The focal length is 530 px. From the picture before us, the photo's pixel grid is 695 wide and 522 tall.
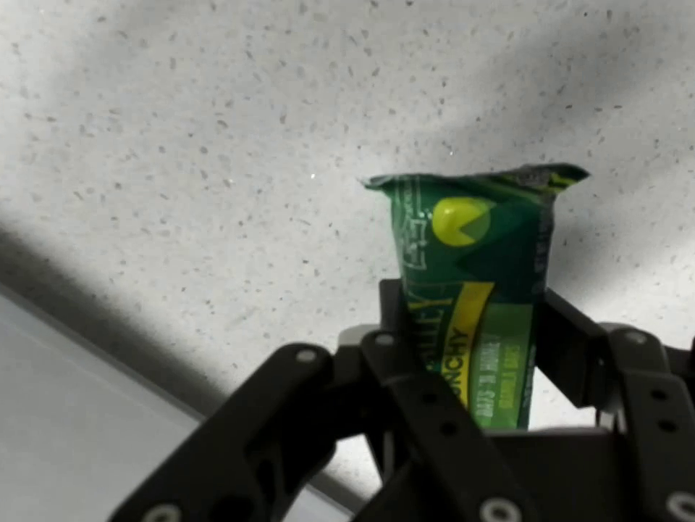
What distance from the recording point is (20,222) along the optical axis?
0.659ft

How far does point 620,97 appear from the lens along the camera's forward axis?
202 mm

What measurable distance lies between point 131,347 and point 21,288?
0.161ft

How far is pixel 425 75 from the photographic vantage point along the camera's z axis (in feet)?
0.621

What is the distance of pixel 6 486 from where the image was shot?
26.8cm

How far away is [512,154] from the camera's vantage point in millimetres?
209

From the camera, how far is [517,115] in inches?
7.91

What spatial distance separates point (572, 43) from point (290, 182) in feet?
0.380

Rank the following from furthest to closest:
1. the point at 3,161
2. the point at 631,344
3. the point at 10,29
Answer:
the point at 3,161 > the point at 10,29 > the point at 631,344

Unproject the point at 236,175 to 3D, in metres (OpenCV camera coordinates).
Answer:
(-0.042, -0.032, 0.201)

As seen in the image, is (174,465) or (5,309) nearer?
(174,465)

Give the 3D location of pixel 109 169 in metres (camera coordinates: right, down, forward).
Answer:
(-0.086, -0.033, 0.194)

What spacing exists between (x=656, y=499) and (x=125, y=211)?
0.623 feet

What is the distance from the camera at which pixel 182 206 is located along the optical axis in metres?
0.205

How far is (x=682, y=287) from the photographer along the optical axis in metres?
0.257

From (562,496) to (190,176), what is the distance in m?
0.165

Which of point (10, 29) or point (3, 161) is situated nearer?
point (10, 29)

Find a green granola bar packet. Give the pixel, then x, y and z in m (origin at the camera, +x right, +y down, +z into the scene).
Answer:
(472, 246), at (0.031, -0.004, 0.130)
